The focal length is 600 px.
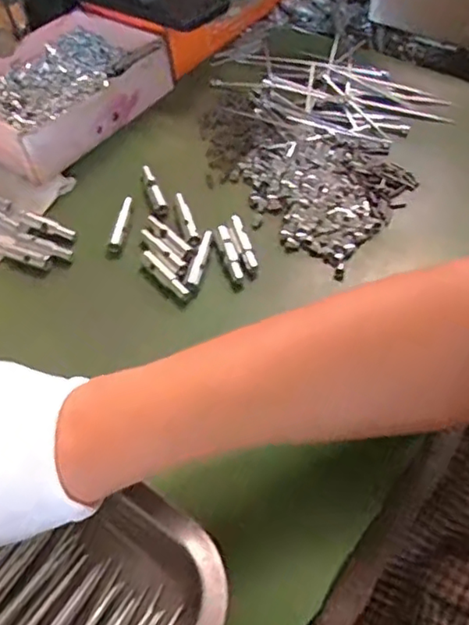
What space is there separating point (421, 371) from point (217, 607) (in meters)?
0.147

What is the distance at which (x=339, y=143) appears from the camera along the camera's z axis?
51.1 cm

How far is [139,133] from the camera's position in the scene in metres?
0.535

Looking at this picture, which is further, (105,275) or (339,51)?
(339,51)

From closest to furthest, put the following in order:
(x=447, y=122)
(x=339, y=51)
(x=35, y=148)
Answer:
1. (x=35, y=148)
2. (x=447, y=122)
3. (x=339, y=51)

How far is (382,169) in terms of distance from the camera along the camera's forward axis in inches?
19.34

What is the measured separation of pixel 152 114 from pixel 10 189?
15.1 centimetres

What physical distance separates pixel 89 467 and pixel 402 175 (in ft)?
1.122

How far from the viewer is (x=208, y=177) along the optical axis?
0.499 metres

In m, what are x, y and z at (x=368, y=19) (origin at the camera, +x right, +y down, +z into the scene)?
(0.142, -0.308, 0.606)

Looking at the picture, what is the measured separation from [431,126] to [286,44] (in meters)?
0.179

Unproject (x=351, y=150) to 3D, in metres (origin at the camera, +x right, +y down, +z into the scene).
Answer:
(0.098, -0.136, 0.499)

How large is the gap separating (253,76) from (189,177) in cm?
14.8

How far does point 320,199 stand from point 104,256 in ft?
0.576

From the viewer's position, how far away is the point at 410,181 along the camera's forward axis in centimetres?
48.5

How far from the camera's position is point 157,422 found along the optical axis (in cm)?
29.2

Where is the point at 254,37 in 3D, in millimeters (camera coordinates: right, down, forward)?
(22, -289, 604)

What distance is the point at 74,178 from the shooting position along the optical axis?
0.511 m

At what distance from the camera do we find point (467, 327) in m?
0.299

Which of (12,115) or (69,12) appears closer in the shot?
(12,115)

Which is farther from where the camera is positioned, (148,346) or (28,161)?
(28,161)

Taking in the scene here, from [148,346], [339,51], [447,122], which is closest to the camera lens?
[148,346]

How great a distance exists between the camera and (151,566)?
339 millimetres
